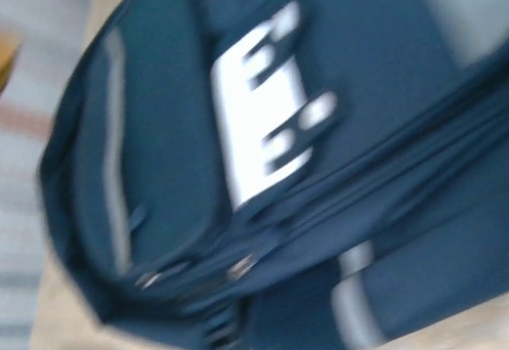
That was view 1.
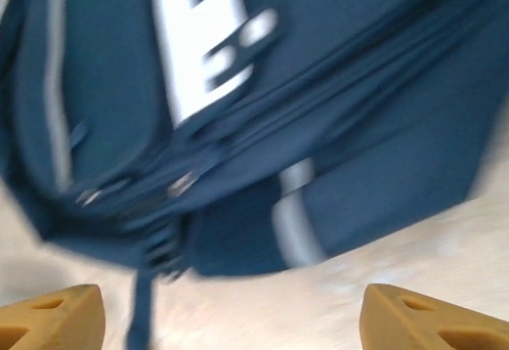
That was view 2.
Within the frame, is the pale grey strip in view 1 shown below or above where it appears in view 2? Below.
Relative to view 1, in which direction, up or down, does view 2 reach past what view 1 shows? Down.
